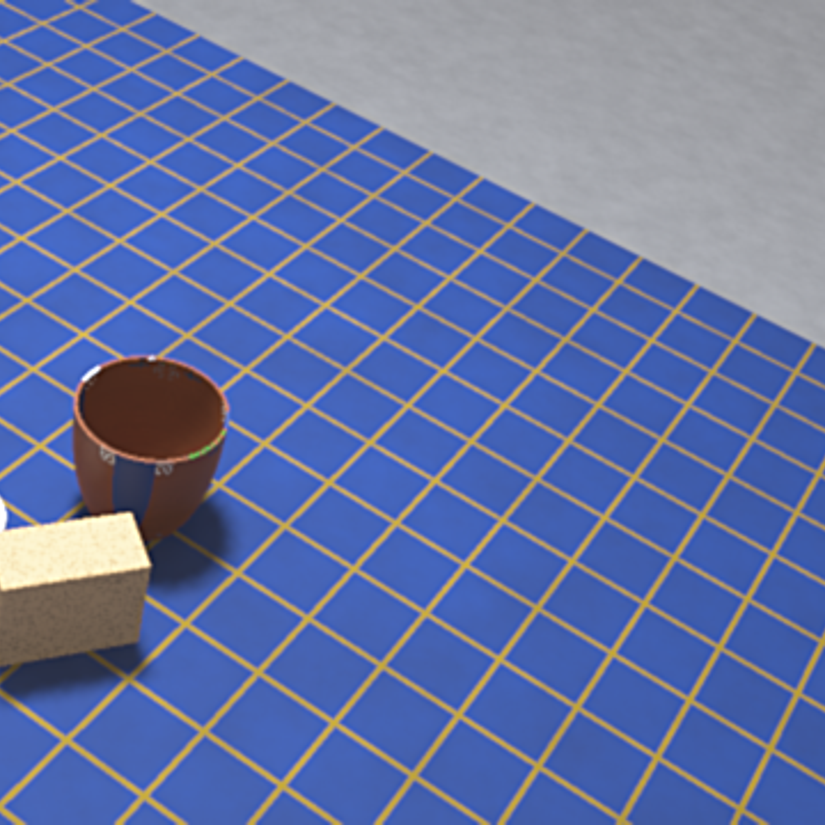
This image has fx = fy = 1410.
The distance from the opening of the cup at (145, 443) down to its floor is 8 centimetres.
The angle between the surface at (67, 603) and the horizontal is 90°.
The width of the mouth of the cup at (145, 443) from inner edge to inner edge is 9 centimetres.
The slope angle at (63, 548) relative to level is 0°.
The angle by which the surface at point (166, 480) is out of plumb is 2°.
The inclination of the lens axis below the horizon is 40°.
